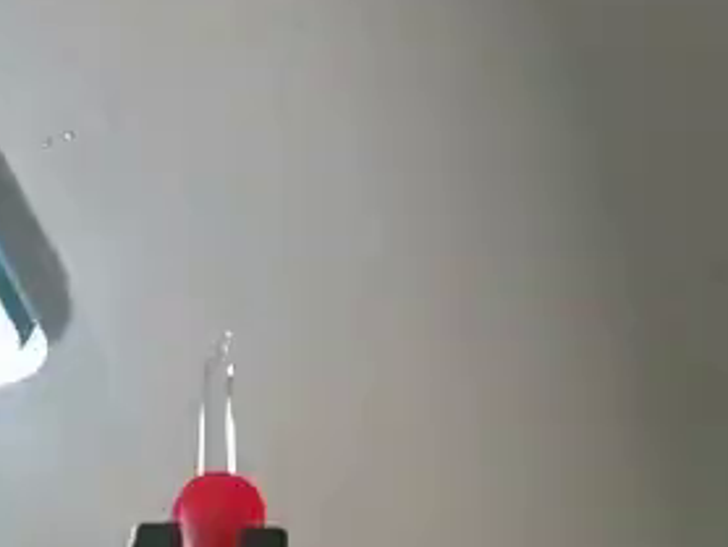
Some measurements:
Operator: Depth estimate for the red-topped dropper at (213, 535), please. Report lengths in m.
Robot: 0.156 meters.
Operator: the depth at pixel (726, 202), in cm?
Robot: 49.9 centimeters.
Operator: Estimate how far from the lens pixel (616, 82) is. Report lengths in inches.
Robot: 18.6 inches.
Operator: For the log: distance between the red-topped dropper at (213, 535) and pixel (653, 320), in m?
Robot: 0.404 meters.
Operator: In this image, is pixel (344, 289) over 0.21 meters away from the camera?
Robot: Yep.
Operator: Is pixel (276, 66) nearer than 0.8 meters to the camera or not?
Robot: Yep.
